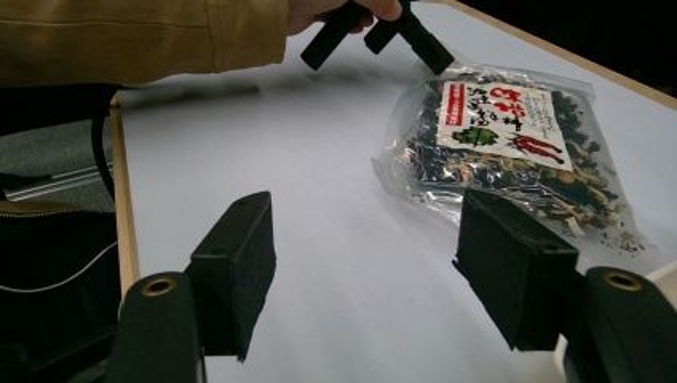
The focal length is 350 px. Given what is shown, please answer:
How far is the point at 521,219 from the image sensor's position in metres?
0.081

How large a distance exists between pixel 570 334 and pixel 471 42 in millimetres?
486

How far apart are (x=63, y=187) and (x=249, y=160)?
1.230 m

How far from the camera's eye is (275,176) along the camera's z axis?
27.8cm

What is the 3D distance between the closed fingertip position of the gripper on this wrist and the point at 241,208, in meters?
0.040

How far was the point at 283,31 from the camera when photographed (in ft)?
1.017

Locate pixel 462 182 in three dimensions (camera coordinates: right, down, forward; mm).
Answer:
(89, -6, 249)

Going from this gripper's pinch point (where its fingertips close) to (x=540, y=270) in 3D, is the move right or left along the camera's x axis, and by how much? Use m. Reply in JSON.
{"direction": "right", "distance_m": 0.032}

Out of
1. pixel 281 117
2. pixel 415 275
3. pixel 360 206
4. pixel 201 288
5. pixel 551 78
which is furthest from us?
pixel 551 78

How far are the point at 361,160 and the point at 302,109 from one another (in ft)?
0.312

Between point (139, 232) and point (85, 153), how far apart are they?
4.410 feet

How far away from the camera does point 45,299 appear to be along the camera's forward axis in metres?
0.284

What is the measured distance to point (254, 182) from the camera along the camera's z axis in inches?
10.75

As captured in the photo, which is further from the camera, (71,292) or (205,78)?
(205,78)

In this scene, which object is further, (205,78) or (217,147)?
(205,78)

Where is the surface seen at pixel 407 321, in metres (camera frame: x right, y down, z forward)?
(0.039, 0.073, 0.195)

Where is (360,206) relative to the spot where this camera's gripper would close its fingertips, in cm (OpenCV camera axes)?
(0.7, 0.5, 14.4)

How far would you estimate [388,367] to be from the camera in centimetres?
17.7

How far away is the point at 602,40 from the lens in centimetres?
131.3

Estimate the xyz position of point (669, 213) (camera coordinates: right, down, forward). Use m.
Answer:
(0.247, 0.016, 0.257)

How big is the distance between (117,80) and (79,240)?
163mm

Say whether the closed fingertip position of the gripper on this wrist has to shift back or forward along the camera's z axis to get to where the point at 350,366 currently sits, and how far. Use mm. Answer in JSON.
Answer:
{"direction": "forward", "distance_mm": 66}

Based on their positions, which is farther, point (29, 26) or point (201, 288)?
point (29, 26)

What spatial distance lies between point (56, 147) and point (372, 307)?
1576 mm

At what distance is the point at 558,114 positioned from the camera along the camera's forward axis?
31.4 cm

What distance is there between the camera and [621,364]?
5.0 centimetres

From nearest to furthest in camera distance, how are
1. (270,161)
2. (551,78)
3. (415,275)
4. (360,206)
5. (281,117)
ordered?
(415,275), (360,206), (270,161), (281,117), (551,78)
